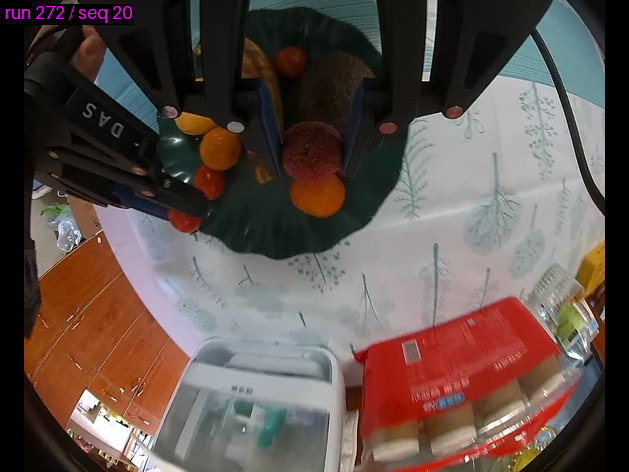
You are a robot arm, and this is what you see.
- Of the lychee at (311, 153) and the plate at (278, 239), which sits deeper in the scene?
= plate
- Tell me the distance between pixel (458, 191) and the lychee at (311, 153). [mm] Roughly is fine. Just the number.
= 184
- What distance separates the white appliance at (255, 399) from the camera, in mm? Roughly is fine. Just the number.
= 214
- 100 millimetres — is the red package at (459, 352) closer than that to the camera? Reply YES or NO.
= NO
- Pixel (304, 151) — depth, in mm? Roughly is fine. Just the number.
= 96
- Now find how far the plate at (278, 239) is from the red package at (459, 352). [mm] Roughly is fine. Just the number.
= 272
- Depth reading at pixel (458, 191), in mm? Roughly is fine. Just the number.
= 199
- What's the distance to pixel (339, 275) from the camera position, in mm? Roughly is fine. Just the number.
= 255
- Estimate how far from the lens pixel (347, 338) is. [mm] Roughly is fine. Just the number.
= 303
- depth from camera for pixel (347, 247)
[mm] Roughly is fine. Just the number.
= 238
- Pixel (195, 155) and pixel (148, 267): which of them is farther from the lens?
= pixel (148, 267)
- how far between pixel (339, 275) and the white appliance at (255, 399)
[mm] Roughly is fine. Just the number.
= 198
